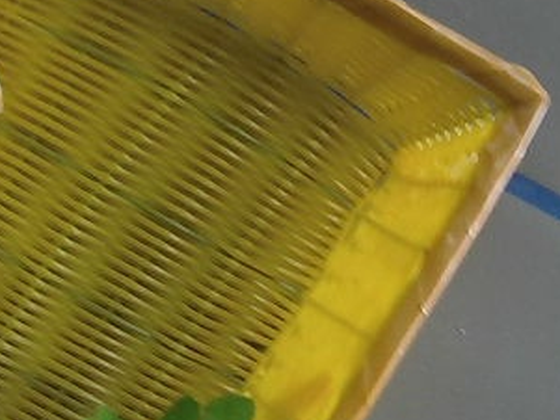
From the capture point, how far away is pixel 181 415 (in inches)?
13.99

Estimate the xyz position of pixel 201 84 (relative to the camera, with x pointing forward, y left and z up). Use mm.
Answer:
(377, 34, 54)

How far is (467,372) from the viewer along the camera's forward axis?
379 mm

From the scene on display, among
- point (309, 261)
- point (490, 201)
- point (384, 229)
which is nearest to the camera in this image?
point (490, 201)

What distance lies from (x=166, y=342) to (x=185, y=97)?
0.11 metres

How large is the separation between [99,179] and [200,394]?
0.10 meters

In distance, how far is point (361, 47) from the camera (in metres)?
0.34

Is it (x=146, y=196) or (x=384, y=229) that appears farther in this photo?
(x=146, y=196)

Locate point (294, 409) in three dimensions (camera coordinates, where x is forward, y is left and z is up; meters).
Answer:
(0.342, -0.006, -0.080)

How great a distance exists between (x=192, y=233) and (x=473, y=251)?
124mm

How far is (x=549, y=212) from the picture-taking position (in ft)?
1.24

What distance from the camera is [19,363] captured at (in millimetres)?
381

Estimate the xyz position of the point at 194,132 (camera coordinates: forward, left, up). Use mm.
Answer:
(377, 37, 33)

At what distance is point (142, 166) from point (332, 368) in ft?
0.40

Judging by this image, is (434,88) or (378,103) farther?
(378,103)

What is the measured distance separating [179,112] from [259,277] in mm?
80

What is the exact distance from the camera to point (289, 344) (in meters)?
0.37

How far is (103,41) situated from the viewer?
37.8 centimetres

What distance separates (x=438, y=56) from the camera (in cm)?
32.0

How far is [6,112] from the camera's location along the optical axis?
14.95 inches

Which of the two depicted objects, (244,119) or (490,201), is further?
(244,119)

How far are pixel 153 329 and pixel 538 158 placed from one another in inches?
7.32

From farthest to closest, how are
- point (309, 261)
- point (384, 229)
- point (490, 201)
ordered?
1. point (309, 261)
2. point (384, 229)
3. point (490, 201)
